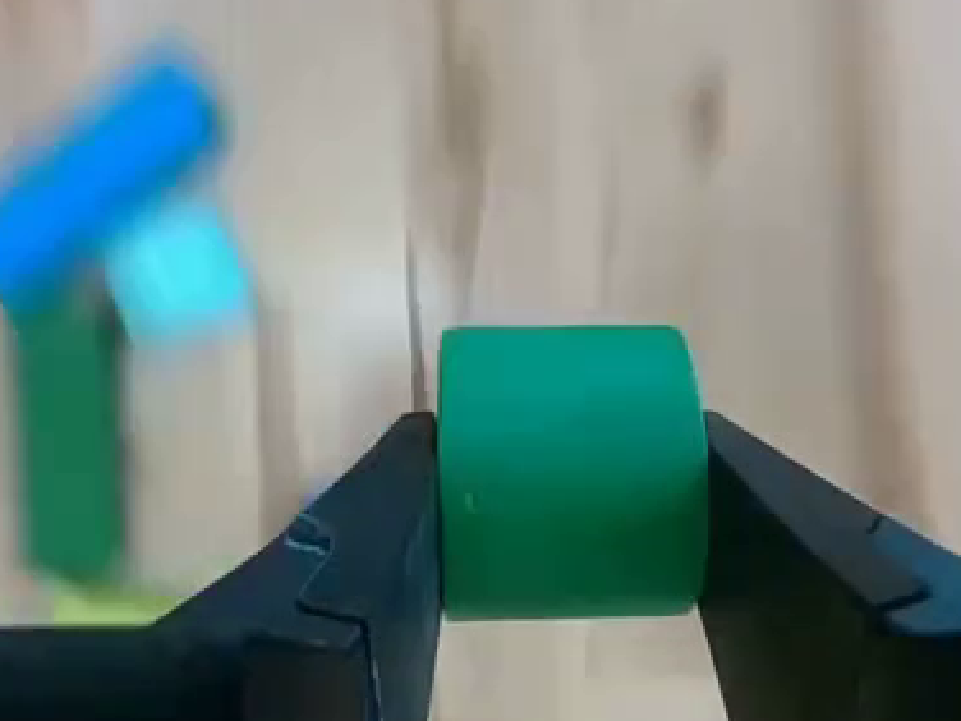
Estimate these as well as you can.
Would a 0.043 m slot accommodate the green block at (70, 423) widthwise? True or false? True.
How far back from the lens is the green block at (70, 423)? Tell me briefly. About 0.223 m from the camera.
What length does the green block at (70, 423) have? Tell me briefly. About 0.077 m, I think.
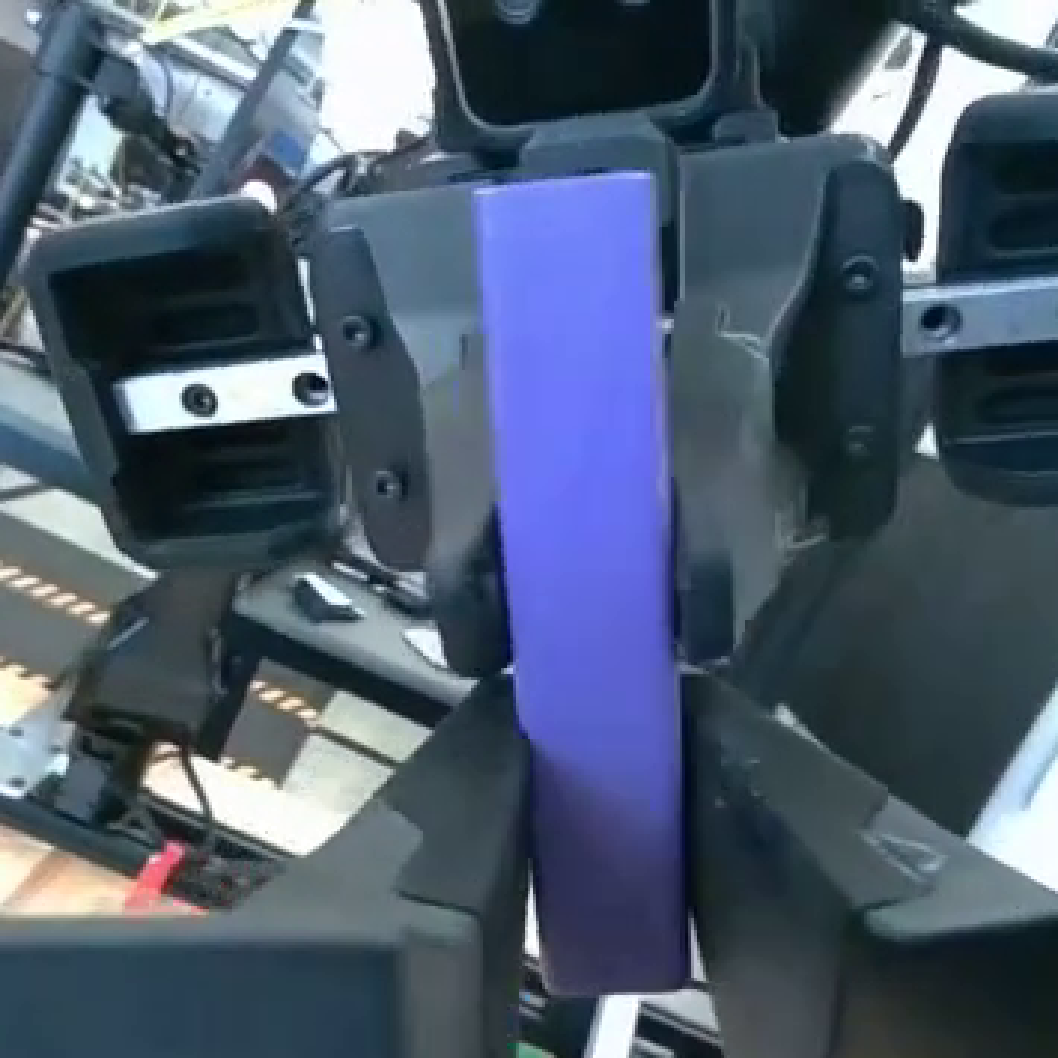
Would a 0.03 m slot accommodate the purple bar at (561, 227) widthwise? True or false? True.
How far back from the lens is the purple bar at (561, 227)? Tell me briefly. About 0.081 m from the camera.
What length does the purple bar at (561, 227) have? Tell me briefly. About 0.076 m, I think.
